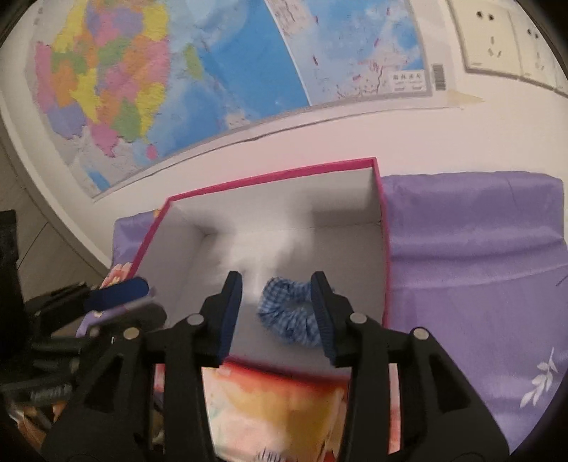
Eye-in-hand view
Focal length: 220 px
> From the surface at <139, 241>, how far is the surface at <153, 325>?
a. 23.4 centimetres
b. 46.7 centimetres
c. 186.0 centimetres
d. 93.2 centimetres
b
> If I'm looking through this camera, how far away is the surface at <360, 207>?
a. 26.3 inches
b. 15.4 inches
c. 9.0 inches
c
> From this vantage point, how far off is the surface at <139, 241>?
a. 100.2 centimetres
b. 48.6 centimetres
b
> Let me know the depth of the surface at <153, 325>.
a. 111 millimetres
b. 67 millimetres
a
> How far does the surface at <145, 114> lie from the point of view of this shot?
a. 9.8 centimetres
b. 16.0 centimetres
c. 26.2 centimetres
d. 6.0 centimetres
c
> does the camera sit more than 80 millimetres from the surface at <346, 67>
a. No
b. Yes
b
